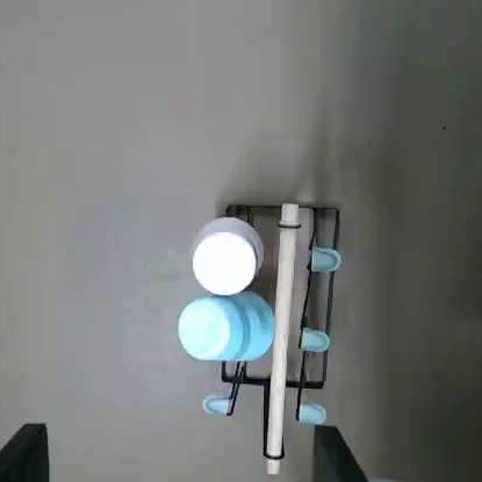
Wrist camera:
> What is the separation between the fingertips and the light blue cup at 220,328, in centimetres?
The gap is 25.2 cm.
